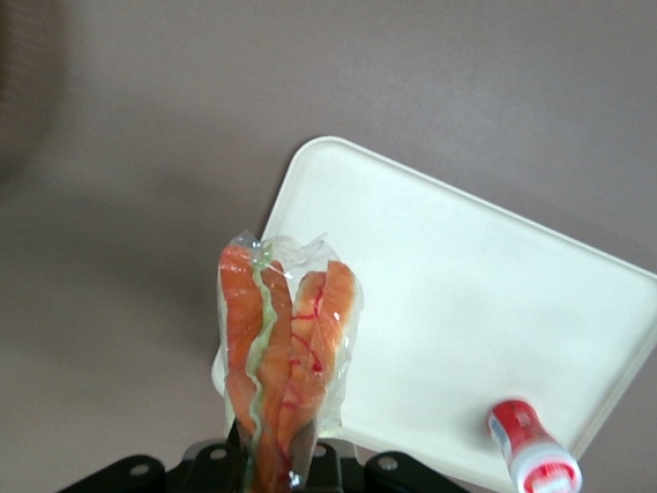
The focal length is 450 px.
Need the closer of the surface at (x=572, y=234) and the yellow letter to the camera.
This photo doesn't show any yellow letter.

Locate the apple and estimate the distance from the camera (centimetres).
I can't spot any apple.

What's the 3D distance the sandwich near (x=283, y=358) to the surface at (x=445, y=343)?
About 31.4 cm, straight-line.

